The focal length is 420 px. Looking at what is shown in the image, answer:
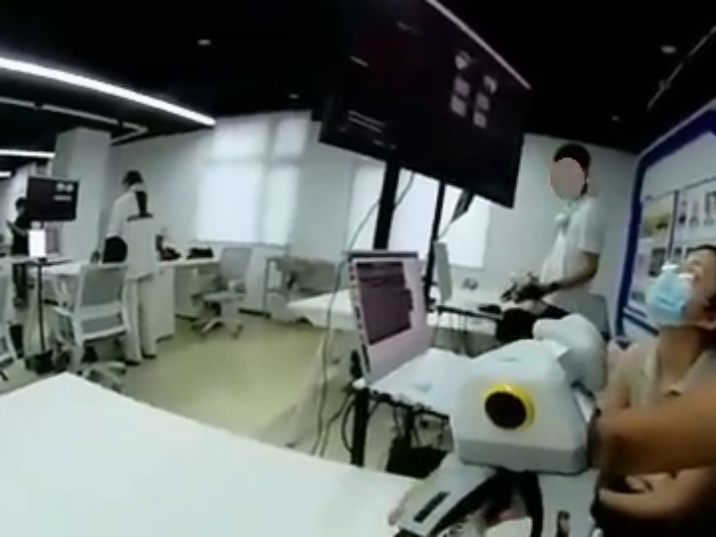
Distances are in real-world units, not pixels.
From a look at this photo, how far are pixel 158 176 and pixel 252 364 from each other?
12.683 ft

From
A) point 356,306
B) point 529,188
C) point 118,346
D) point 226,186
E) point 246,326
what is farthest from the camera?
point 226,186

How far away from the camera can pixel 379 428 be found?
267.1cm

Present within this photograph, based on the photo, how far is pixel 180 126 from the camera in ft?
19.075

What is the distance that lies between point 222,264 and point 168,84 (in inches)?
94.00

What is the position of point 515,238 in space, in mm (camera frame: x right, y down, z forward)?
(1742, -371, 4513)

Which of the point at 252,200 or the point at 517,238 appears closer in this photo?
the point at 517,238

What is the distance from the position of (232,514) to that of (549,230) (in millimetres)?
4600

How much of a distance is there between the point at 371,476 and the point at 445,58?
778mm

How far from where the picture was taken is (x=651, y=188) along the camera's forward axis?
328.2 cm

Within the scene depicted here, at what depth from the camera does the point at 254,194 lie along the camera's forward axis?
5438 mm

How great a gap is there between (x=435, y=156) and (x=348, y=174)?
444.2 centimetres

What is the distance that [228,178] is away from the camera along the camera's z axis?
5.558 meters

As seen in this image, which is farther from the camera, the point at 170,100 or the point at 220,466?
the point at 170,100

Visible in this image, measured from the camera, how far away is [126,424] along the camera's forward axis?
73.6 cm

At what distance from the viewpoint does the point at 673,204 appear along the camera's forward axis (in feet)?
8.880

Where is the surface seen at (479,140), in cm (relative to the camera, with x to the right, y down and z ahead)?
(25.3, -29.0, 88.1)

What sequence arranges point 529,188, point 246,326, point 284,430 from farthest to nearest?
point 246,326
point 529,188
point 284,430

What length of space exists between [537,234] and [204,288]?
3925 mm

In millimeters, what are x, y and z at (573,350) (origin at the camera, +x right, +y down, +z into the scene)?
(116, 42, 204)

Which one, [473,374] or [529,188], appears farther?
[529,188]

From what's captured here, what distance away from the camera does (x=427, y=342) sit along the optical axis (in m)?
1.026

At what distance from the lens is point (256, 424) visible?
2505 millimetres
